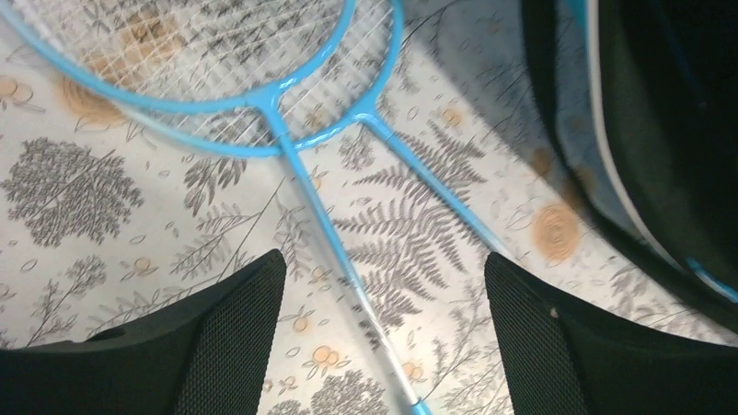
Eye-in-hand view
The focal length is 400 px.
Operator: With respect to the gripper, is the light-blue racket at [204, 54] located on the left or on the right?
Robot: From what I can see, left.
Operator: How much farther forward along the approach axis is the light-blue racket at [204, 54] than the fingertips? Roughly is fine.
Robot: About 14 cm along the axis.
